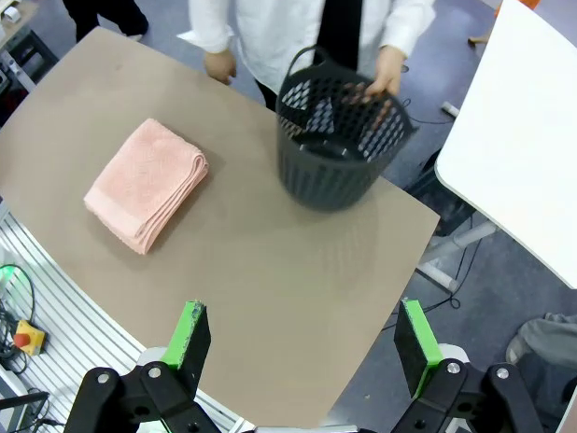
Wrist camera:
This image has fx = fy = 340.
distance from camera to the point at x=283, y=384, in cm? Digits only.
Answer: 60.8
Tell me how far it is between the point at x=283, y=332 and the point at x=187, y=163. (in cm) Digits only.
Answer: 39.2
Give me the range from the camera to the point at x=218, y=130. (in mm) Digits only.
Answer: 767
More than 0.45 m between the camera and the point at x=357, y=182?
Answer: Yes.
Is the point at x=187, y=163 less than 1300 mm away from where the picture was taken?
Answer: Yes.
